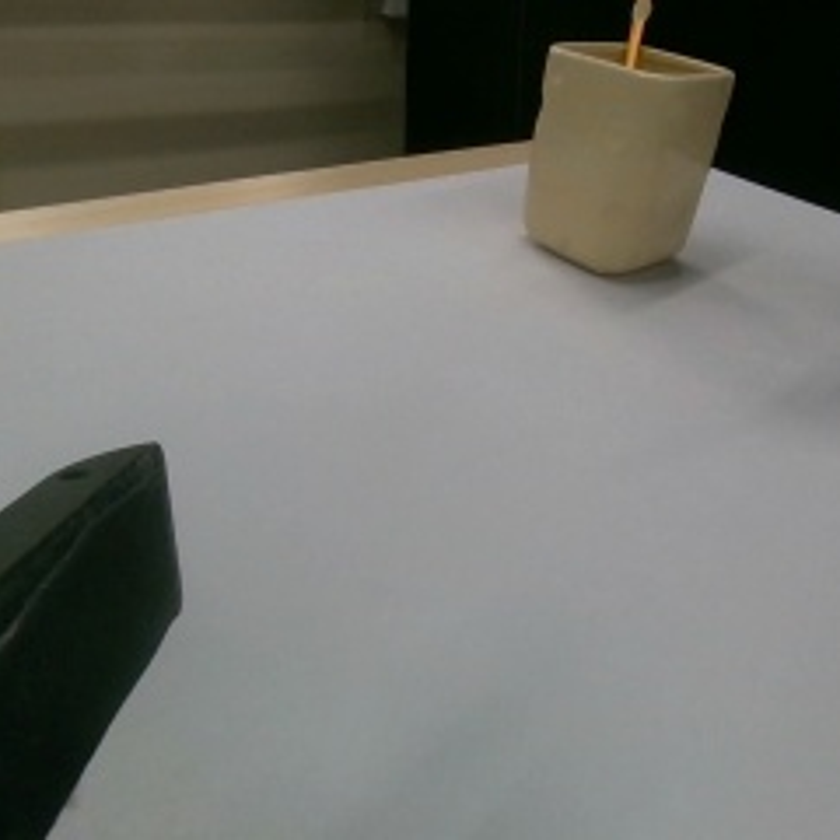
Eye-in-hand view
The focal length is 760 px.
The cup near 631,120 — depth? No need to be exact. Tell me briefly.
381 millimeters from the camera.
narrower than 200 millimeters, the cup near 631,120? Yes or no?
yes
